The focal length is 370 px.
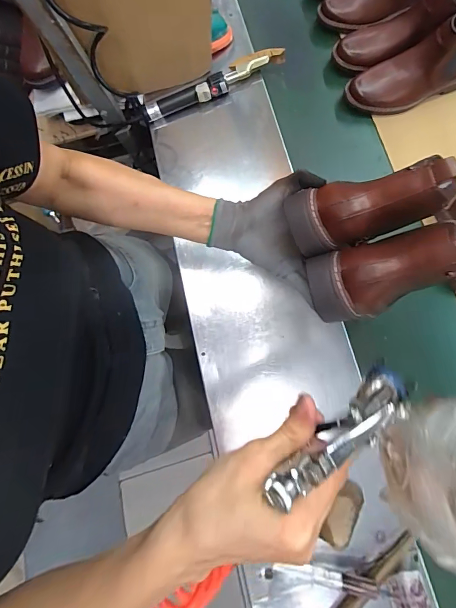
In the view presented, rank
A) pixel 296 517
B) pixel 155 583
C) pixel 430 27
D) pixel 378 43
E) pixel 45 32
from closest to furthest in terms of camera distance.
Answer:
pixel 296 517 < pixel 155 583 < pixel 45 32 < pixel 430 27 < pixel 378 43

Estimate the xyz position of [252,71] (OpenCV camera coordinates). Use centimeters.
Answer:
(4.6, -44.5, 58.8)

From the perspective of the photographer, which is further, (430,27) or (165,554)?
(430,27)

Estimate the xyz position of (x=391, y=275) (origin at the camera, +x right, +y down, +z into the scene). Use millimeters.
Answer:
(154, -37, 341)

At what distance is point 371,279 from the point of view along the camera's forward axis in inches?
13.78

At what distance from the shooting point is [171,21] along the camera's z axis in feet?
1.576

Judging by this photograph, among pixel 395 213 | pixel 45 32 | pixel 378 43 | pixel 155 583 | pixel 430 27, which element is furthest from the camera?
pixel 378 43

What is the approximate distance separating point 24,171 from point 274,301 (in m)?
0.419

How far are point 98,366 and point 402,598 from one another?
46.7 cm

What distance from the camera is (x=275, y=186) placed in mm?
392

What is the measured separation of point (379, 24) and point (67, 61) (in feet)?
1.875

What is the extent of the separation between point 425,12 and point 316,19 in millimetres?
226

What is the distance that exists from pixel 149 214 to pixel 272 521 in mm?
290

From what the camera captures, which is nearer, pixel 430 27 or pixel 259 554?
pixel 259 554

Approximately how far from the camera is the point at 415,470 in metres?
0.244

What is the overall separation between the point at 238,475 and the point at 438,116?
693 millimetres

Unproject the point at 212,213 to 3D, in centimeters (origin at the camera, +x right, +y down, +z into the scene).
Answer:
(-1.5, -11.4, 40.6)

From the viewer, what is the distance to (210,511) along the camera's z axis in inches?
11.01

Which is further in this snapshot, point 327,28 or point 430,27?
point 327,28

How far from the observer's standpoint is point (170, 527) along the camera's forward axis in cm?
28.9

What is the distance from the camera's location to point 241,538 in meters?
0.273

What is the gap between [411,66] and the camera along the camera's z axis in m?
0.538

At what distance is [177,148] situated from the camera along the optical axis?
80.5 cm
